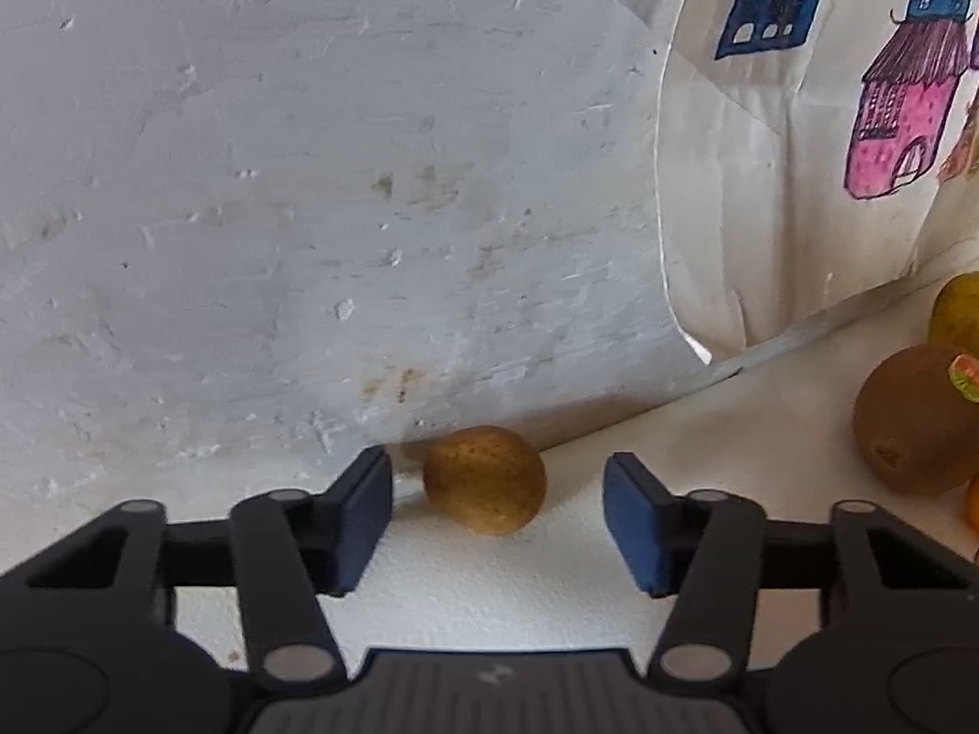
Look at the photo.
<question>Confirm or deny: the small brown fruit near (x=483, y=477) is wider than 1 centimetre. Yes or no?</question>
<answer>yes</answer>
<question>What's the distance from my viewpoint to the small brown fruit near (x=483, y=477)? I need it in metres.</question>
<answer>Approximately 0.153 metres.</answer>
